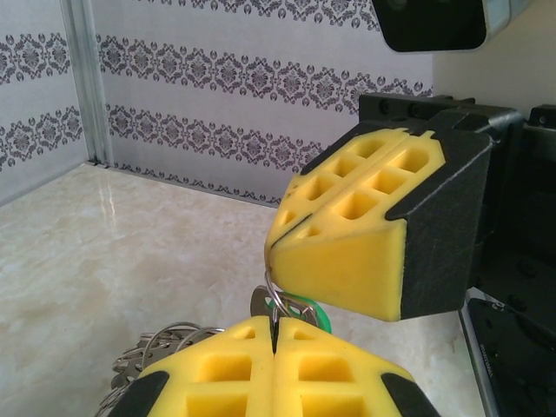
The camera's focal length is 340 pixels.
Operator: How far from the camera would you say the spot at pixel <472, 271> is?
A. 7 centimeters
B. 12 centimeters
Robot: B.
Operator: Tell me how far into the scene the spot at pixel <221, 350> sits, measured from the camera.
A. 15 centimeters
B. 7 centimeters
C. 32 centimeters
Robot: B.
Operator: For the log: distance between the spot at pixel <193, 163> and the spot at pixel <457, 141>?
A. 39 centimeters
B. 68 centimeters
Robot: B.
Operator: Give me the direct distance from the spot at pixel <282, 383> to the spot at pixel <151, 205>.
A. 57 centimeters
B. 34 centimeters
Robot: A.
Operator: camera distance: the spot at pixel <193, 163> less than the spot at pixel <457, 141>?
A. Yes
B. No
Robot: B.
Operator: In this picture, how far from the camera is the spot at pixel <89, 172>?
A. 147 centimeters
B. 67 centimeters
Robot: B.
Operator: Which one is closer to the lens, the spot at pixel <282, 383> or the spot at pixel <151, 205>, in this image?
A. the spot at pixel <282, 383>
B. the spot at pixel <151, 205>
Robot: A.
